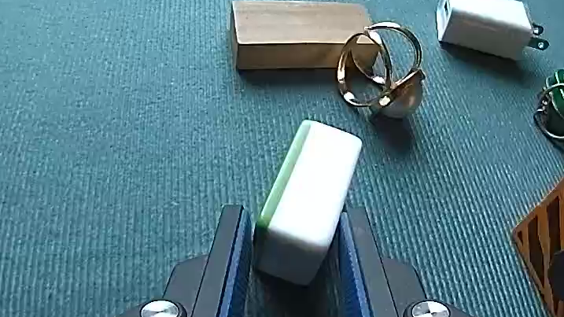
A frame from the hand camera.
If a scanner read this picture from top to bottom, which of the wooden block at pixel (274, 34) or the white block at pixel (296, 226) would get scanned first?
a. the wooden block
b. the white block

a

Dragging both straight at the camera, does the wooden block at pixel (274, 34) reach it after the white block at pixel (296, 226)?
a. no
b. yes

b

